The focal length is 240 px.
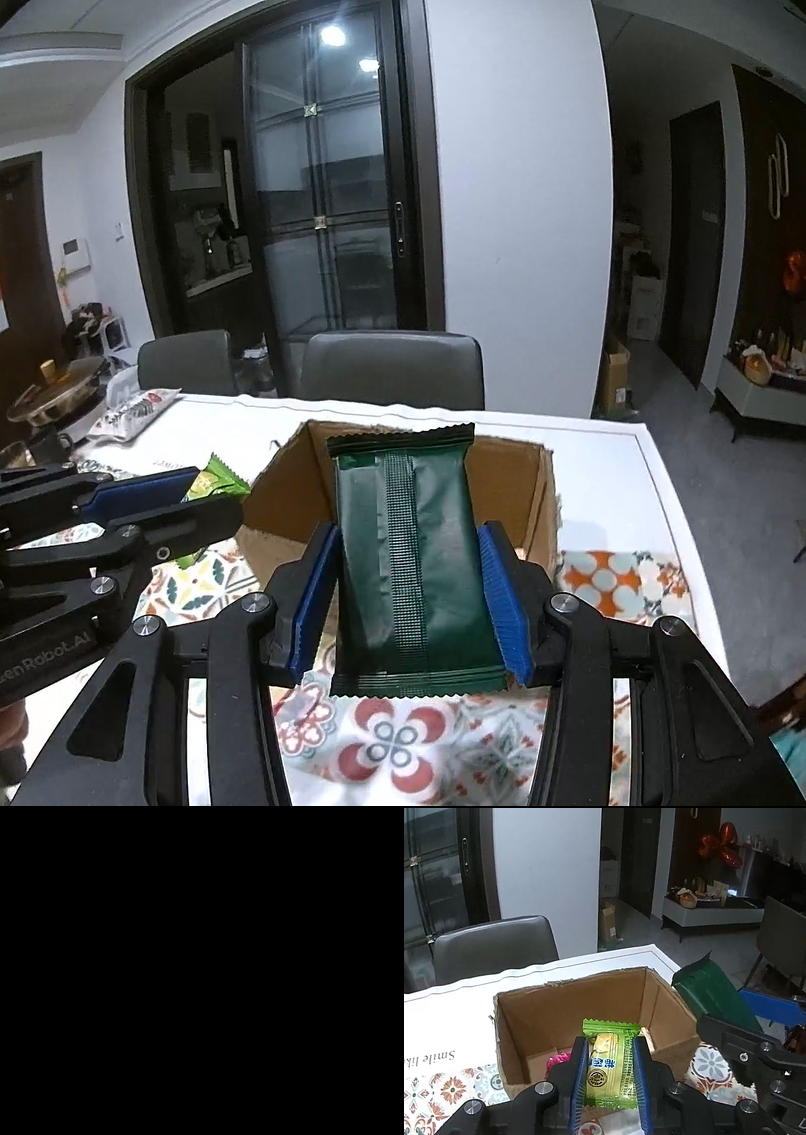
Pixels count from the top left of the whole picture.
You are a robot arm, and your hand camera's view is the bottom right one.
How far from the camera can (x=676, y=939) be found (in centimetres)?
247.3

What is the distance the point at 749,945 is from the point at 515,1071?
2.937 metres

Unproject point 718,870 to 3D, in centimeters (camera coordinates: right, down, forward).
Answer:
(131.0, -119.4, 237.4)

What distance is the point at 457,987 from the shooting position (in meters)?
0.540

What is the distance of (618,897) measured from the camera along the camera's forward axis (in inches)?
142.54

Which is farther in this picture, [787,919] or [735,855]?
[735,855]

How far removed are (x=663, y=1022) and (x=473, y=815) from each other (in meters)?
1.348

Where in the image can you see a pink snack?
(557, 1061)

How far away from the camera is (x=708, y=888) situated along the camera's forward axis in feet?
8.040

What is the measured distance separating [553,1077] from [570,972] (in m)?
0.535

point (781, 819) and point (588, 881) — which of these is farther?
point (781, 819)

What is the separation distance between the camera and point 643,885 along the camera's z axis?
2.946m

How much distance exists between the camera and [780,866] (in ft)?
8.732

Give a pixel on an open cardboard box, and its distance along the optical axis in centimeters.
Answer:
(544, 1014), 33.9 centimeters

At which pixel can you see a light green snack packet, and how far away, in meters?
(609,1061), 0.112 meters

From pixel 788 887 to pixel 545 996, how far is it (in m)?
4.260

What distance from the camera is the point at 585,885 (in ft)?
4.419

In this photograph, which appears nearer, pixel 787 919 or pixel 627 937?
pixel 787 919

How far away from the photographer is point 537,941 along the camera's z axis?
2.165 feet

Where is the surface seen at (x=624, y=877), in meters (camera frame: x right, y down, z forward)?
(0.292, -1.417, 3.367)
